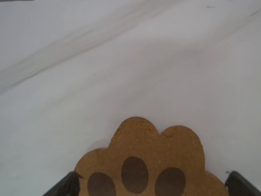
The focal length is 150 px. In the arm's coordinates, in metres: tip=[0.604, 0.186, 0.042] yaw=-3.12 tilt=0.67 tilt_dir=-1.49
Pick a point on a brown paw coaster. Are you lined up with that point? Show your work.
Brown paw coaster: at (152, 188)
Where the gripper would land if lowered vertically: (151, 171)
Error right in the image ≈ 0.001 m
Error up in the image ≈ -0.011 m
Image right, in the arm's axes = (cos(yaw), sin(yaw)) = (cos(-3.12), sin(-3.12)) = (-1.000, -0.022)
Image up, in the arm's axes = (-sin(yaw), cos(yaw)) = (0.022, -1.000)
Move = error right * image right + error up * image up = 0.001 * (-1.000, -0.022) + (-0.011) * (0.022, -1.000) = (-0.001, 0.011) m
Goal = tip + move = (0.604, 0.186) + (-0.001, 0.011) = (0.603, 0.197) m
Length of the move = sqrt((-0.001)^2 + 0.011^2) = 0.011 m
Lined up (within 0.02 m)? 0.011 < 0.02, so yes
